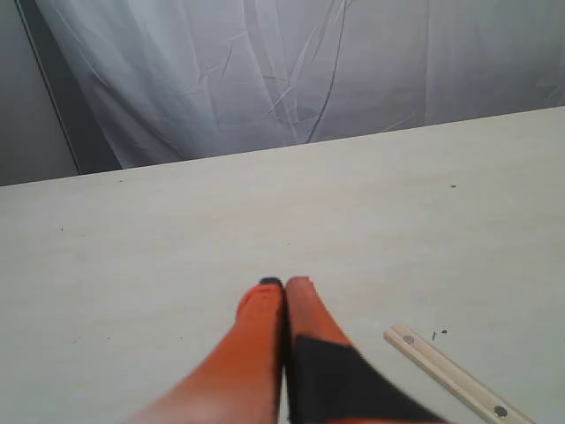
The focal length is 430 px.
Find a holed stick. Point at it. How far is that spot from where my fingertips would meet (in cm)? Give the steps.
Where the fingertips would meet: pixel (287, 308), depth ≈ 12.0 cm
Holed stick: pixel (455, 374), depth ≈ 30.5 cm
Forward = object depth - fingertip depth = 30.5 - 12.0 = 18.5 cm
Right of the fingertips ≈ 12.0 cm
Down from the fingertips ≈ 9.5 cm
Total distance = √(forward² + right² + down²) = √(18.5² + 12.0² + 9.5²) = 24.0 cm
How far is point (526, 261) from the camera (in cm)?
40.5
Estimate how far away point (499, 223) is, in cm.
45.9
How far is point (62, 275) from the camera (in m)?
0.46
